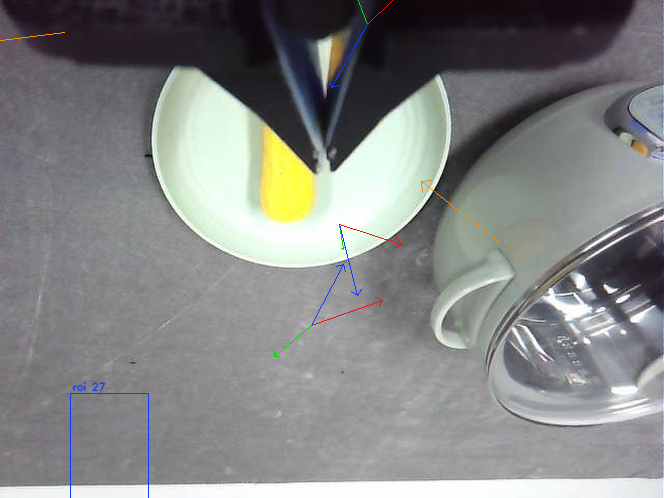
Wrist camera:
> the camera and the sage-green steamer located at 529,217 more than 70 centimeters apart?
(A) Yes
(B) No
B
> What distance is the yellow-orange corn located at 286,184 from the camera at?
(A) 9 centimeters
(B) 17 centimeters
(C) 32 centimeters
C
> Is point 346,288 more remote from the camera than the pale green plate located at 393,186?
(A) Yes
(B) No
A
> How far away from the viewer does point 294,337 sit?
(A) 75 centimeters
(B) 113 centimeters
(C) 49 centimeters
C
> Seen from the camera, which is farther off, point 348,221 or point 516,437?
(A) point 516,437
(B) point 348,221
A
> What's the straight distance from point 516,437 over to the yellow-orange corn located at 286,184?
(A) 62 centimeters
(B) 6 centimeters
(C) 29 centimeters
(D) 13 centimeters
A
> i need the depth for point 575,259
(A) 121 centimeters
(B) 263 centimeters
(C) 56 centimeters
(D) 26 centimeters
D
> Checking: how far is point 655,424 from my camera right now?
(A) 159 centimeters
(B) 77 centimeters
B
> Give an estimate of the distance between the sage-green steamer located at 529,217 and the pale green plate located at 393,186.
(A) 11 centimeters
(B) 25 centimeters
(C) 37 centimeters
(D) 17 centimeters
A
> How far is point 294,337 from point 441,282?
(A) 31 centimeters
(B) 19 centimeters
B
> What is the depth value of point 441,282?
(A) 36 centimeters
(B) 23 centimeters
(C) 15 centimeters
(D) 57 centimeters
A
